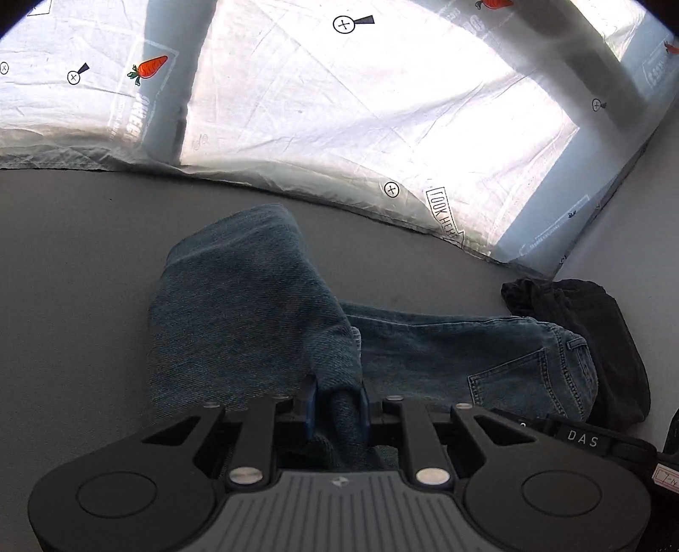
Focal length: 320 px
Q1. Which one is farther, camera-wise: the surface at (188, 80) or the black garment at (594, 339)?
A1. The black garment at (594, 339)

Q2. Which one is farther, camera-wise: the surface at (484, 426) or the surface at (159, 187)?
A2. The surface at (159, 187)

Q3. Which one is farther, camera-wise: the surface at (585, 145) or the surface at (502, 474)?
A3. The surface at (585, 145)

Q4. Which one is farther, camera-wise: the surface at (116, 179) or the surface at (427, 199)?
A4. The surface at (427, 199)

